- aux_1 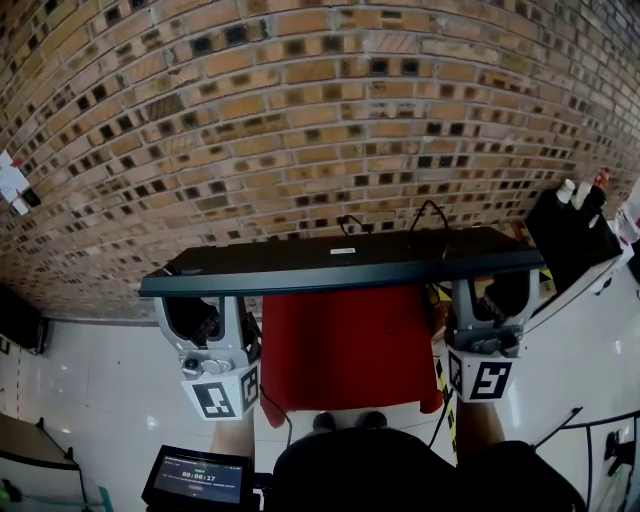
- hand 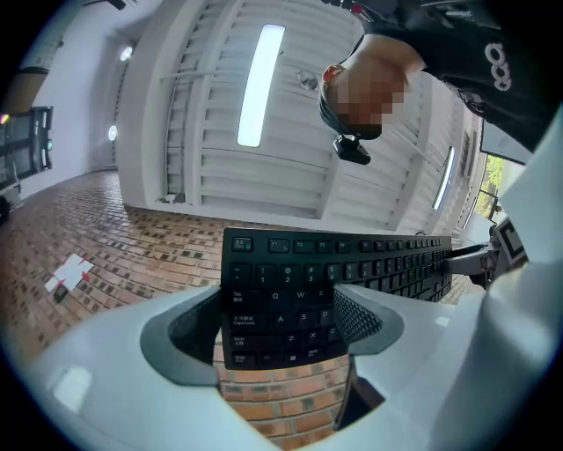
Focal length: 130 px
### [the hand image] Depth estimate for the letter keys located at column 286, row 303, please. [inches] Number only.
3.7

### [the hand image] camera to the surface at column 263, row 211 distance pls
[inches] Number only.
63.7

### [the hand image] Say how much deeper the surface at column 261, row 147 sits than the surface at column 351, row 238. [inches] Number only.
46.9

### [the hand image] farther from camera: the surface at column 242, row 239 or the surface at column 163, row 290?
surface at column 163, row 290

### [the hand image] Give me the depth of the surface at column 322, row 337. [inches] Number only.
3.5

